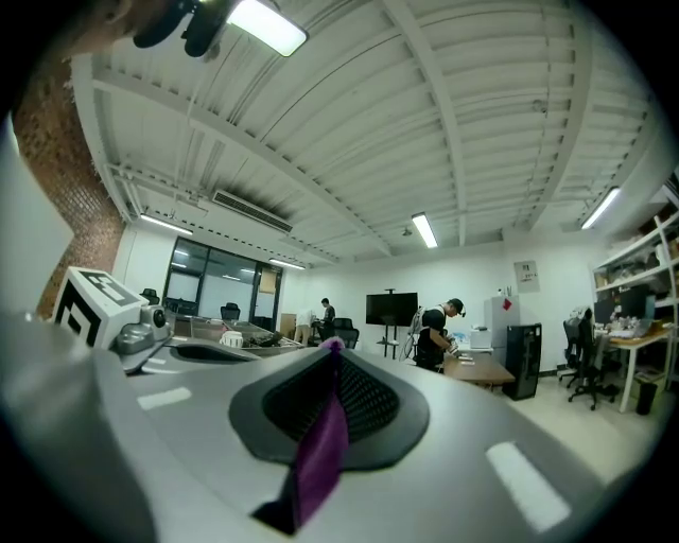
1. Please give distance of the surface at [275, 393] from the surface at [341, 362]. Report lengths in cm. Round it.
Approximately 5cm.
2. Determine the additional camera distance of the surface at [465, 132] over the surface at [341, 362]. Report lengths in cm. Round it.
It's 120cm farther away.
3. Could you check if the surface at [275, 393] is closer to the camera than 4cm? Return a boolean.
false
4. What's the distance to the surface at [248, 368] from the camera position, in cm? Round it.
7cm.
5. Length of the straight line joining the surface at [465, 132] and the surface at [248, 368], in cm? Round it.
About 256cm apart.
